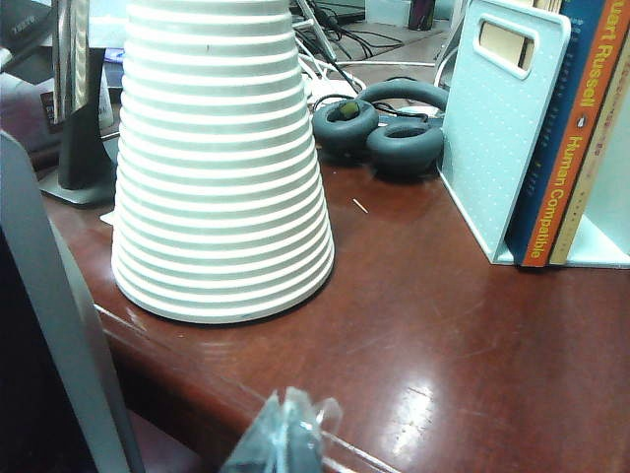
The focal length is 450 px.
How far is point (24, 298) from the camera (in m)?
0.170
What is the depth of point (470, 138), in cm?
43.3
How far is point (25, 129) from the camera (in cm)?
49.1
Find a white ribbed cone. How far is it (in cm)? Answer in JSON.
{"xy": [221, 159], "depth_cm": 26.4}
